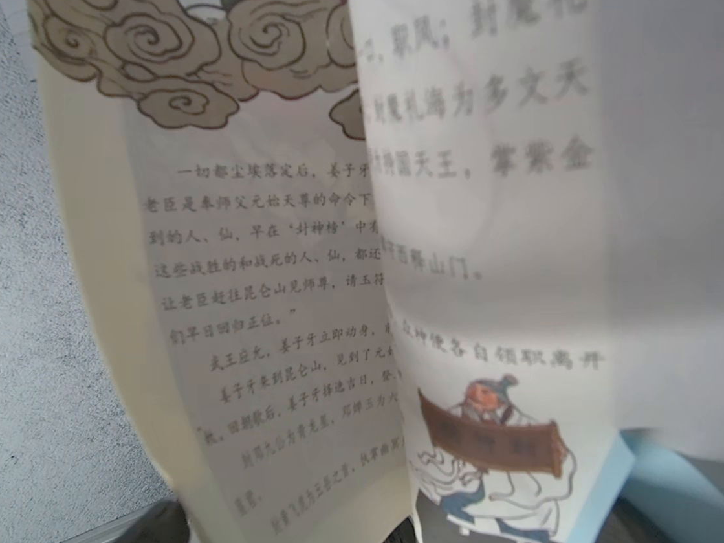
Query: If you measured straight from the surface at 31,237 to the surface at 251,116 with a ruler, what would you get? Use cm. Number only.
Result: 48.8
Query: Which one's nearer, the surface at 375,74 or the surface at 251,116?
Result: surface at 375,74
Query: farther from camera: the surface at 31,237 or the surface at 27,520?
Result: surface at 27,520
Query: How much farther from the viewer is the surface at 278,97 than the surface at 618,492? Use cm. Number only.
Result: 4.8
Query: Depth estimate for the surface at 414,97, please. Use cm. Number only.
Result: 6.6
